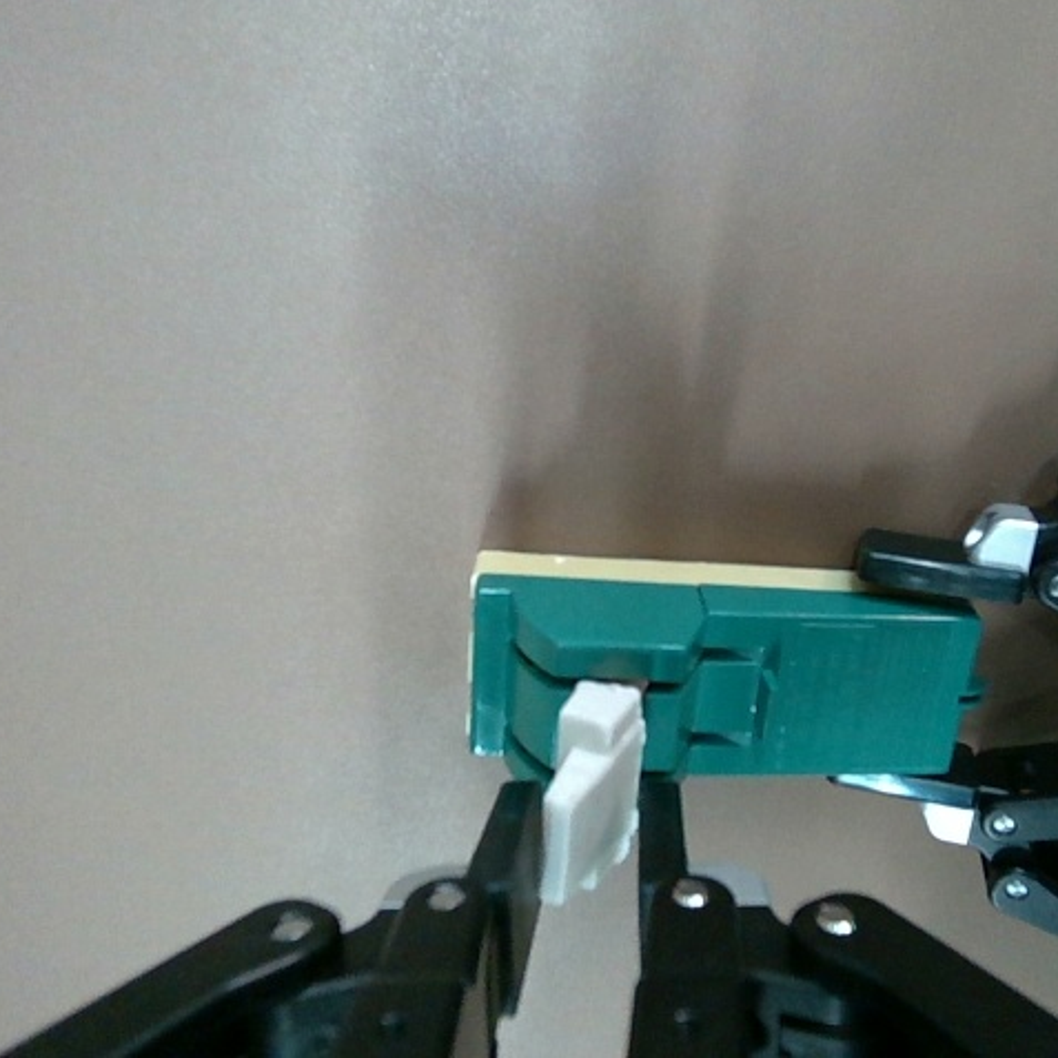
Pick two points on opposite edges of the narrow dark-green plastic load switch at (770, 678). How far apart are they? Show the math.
Physical size: about 11.7 cm
Edge pixels: (473, 662), (969, 689)
Size in pixels = sqrt((969 - 473)^2 + (689 - 662)^2) = 497 px
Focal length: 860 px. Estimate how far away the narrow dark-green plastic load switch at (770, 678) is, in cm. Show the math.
Depth = focal length * physical size / size in pixels = 860 * 11.7 / 497 = 20.2 cm
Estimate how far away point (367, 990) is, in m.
0.09
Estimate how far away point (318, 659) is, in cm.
22.0
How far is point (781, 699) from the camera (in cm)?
19.9
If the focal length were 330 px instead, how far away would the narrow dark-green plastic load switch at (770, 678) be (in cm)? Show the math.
Depth = focal length * physical size / size in pixels = 330 * 11.7 / 497 = 7.8 cm
